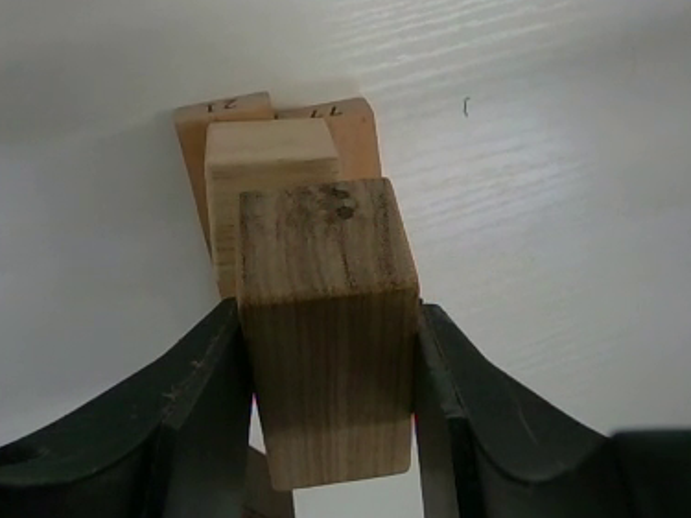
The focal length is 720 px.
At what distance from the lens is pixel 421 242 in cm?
22.0

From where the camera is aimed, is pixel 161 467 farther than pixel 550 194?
No

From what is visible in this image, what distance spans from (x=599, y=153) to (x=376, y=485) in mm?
141

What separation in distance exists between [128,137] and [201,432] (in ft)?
0.380

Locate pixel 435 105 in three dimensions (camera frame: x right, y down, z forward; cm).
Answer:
(2.5, -4.3, 20.0)

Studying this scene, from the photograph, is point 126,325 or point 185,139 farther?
point 126,325

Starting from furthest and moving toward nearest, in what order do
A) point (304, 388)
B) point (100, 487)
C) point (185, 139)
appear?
point (185, 139) > point (304, 388) > point (100, 487)

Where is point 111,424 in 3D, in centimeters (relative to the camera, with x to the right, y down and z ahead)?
(-2.7, 1.9, 8.4)

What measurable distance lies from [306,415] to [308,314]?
0.025 m

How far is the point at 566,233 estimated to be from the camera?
0.743 feet

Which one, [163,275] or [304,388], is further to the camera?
[163,275]

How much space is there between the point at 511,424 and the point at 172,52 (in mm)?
139

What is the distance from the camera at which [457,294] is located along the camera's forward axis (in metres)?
0.231

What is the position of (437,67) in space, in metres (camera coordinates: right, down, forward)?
(0.025, -0.052, 0.195)

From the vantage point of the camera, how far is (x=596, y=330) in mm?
247

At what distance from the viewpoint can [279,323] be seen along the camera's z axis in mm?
121

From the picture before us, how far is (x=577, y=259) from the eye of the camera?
0.232m

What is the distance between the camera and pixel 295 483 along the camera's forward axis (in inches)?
5.79

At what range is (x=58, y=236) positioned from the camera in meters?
0.202

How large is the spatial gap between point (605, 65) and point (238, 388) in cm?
14.3

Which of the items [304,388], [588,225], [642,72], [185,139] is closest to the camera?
[304,388]

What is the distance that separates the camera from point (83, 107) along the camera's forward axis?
0.186 m

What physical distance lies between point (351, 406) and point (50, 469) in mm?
75
